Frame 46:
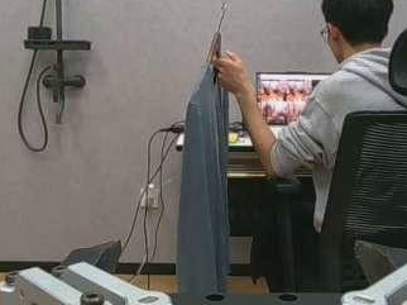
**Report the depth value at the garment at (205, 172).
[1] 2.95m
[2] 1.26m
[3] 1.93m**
2

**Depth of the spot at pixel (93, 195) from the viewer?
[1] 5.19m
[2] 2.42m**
2

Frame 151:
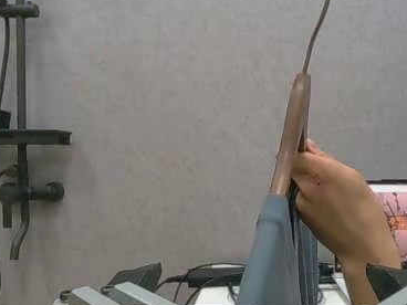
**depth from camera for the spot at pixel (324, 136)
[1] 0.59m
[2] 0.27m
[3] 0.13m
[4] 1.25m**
4

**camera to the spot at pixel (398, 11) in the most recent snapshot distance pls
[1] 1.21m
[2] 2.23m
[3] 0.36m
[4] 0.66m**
1

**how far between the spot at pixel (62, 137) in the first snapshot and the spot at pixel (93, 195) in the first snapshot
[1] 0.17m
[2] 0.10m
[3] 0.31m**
3

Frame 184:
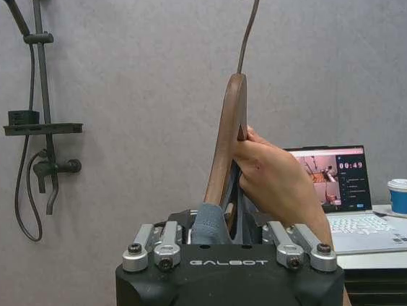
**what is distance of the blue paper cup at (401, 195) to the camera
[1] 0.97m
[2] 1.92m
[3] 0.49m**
1

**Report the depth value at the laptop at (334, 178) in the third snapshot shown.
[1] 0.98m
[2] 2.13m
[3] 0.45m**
1

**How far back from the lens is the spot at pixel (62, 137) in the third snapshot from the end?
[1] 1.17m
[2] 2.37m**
2

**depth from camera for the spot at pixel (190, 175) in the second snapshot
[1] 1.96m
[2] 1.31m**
2

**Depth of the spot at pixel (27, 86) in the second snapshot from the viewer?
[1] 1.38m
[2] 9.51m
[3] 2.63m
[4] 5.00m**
1

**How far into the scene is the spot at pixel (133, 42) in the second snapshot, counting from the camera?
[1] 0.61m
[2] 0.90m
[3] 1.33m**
3

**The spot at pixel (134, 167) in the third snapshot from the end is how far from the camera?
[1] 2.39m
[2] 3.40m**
1

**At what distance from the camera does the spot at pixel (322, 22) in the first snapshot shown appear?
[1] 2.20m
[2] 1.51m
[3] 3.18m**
1

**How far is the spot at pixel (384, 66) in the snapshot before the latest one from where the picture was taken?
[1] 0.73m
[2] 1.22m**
2

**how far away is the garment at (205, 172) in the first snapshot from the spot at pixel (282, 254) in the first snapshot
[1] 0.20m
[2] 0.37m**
2

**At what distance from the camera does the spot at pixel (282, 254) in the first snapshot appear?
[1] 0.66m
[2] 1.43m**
2

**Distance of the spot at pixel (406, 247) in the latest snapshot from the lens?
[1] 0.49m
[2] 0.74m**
2

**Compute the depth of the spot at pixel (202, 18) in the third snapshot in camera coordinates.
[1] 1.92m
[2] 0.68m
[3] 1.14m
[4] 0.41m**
3

